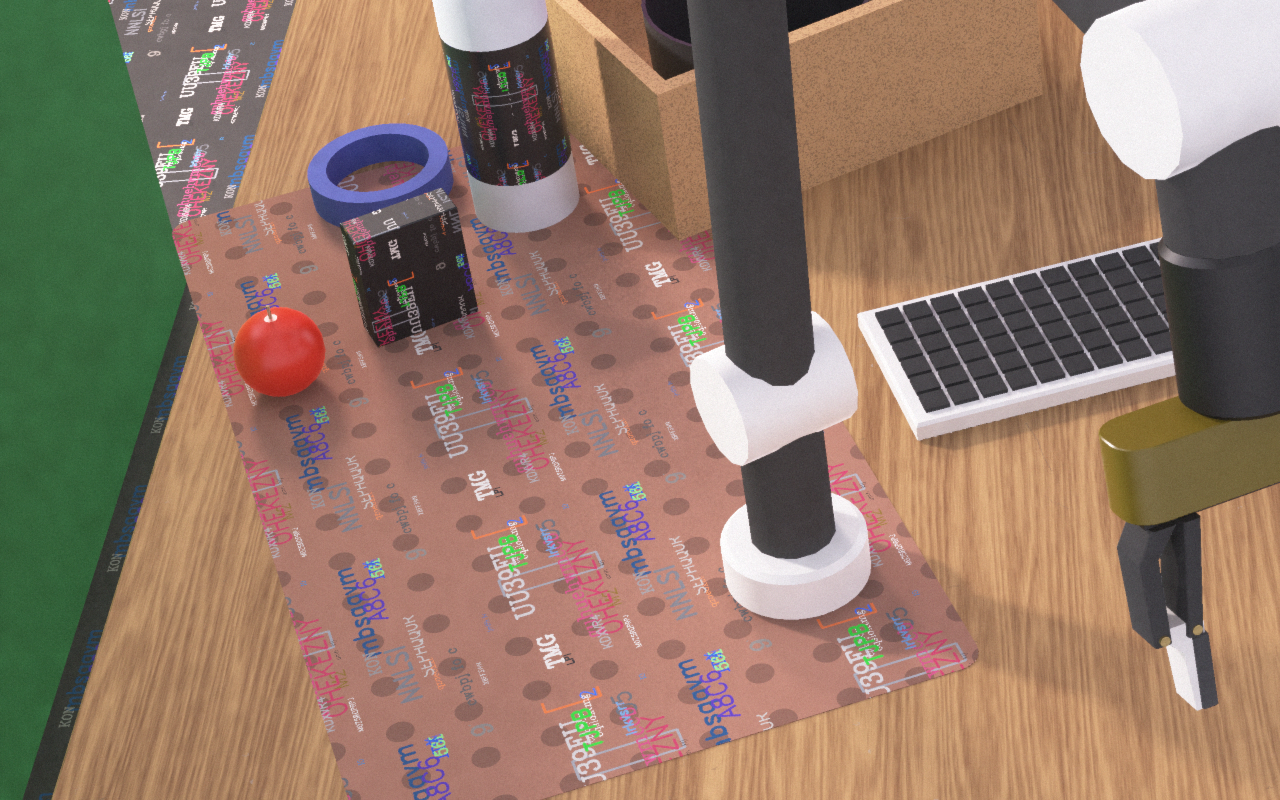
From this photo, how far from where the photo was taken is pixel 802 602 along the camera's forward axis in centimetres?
172.6

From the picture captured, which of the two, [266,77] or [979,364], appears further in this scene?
[266,77]

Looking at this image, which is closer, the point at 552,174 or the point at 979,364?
the point at 979,364

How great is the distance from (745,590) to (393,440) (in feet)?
1.00

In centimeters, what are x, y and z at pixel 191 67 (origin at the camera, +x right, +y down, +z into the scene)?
(-53.9, -40.0, 356.0)

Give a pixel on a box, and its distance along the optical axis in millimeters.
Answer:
(409,267), 1987 millimeters

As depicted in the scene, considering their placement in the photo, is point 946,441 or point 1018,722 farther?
point 946,441

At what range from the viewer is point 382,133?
2.18 metres

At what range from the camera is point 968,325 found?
6.285 ft

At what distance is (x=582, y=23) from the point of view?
208.1 centimetres

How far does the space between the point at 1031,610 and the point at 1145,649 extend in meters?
0.07

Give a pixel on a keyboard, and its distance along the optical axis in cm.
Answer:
[1025,340], 189.5 cm

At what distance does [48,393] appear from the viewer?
8.943 ft

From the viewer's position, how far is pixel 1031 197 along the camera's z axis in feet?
6.73

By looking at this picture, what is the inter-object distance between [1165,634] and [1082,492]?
1.904 feet

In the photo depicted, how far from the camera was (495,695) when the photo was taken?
172.2cm

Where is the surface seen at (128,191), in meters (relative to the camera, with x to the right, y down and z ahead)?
(-0.520, -0.212, 3.009)

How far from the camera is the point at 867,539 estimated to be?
1.75 metres

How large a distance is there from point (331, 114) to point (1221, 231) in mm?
1216
